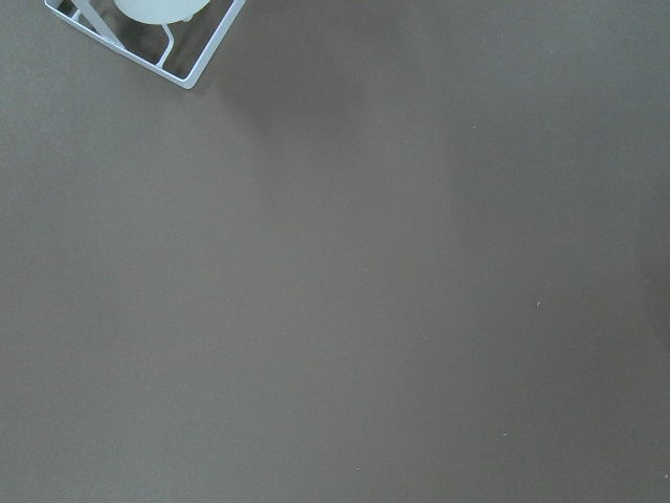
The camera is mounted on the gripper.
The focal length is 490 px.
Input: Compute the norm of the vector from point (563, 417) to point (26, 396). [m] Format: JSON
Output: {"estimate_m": 0.396}
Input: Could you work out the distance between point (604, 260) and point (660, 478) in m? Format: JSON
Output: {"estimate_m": 0.166}
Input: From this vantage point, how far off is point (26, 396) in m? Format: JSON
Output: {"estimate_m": 0.354}
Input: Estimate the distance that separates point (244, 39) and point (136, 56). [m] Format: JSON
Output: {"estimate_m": 0.084}
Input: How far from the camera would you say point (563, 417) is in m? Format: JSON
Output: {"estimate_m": 0.362}
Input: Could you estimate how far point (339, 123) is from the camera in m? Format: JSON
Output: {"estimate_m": 0.381}
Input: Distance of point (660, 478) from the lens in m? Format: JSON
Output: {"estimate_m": 0.360}
